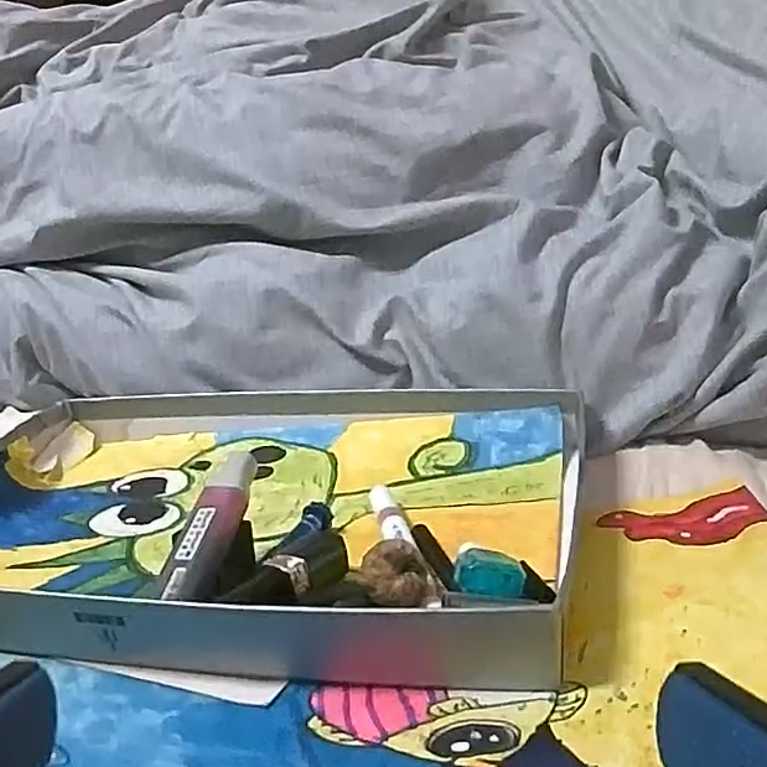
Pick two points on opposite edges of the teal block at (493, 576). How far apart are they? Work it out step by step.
True size ≈ 3.2 cm
Edge pixels: (455, 568), (529, 584)
Size in pixels = √((529 − 455)² + (584 − 568)²) = 76 px
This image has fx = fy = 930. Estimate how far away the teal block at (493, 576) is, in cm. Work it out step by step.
Distance = focal length × true size ÷ size in pixels = 930 × 3.2 ÷ 76 = 39.2 cm
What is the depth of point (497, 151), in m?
0.64
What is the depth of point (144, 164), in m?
0.68
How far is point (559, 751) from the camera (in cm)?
29.0
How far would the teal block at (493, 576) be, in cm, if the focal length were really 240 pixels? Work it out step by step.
Distance = focal length × true size ÷ size in pixels = 240 × 3.2 ÷ 76 = 10.1 cm
